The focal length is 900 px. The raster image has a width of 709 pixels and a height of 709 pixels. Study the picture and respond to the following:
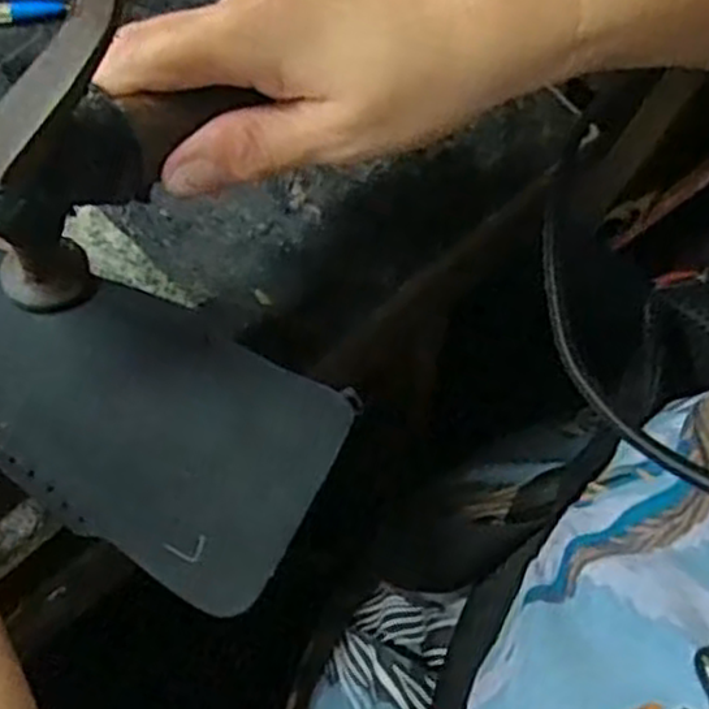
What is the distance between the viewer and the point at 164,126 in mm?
261

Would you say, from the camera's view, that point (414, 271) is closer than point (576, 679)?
No

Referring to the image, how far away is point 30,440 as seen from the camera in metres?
0.27

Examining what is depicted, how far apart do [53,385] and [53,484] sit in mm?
35

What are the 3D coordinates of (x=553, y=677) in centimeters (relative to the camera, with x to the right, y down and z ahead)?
(5.5, 9.1, 25.9)

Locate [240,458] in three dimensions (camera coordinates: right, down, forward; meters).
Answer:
(-0.038, 0.034, 0.286)

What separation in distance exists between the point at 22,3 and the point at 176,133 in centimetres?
17.7

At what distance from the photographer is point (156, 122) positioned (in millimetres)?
260

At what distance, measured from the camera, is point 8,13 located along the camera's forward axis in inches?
15.05

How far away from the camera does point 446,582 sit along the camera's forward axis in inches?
14.01

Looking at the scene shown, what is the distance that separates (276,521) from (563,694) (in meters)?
0.09

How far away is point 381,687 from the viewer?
0.36 m

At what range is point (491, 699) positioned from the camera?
276mm

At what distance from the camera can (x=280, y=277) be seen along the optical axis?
0.35 metres

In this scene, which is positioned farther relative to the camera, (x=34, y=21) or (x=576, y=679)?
(x=34, y=21)

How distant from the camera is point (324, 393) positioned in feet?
0.99

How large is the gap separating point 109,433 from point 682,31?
0.683 feet

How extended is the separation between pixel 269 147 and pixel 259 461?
98mm

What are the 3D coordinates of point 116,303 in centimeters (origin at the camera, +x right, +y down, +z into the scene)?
(-8.1, -1.7, 29.7)

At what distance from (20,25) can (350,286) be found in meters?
0.19
